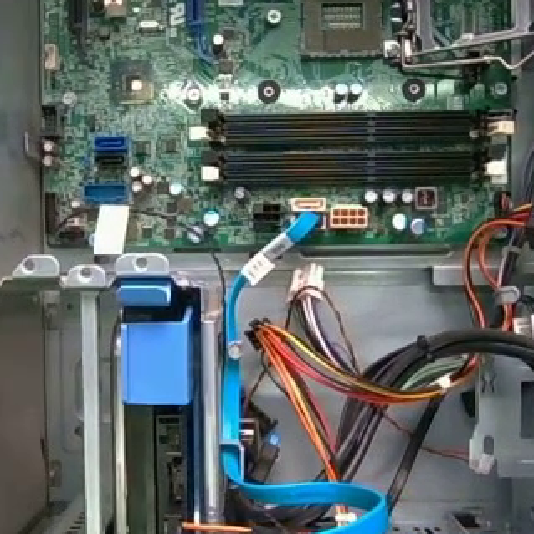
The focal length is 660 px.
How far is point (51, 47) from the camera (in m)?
0.344
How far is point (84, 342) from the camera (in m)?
0.214
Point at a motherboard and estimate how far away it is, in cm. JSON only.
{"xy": [233, 84], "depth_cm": 34.4}
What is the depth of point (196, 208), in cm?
34.6
